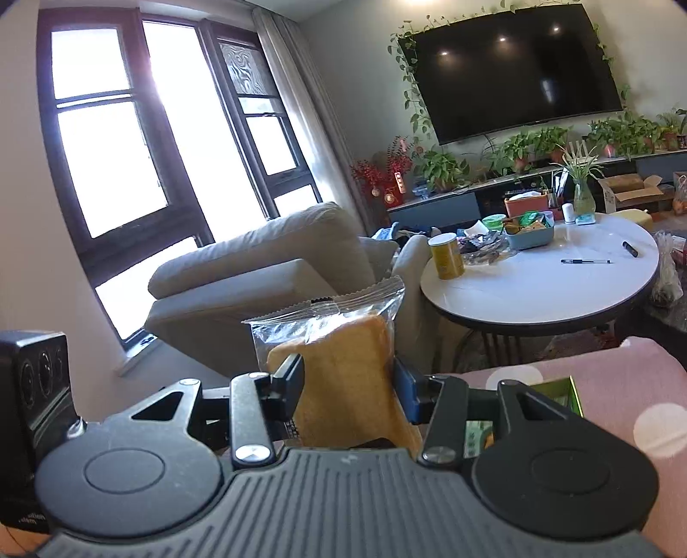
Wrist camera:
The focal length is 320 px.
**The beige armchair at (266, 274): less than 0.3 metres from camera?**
Nope.

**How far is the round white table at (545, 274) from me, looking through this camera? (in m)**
Around 0.689 metres.

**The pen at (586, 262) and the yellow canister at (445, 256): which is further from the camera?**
The yellow canister.

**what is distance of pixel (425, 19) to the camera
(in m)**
Around 1.693 metres.

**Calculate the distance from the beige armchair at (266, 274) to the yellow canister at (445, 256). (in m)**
Around 0.537 metres.

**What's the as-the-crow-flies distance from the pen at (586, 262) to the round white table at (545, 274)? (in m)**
Around 0.125 metres.

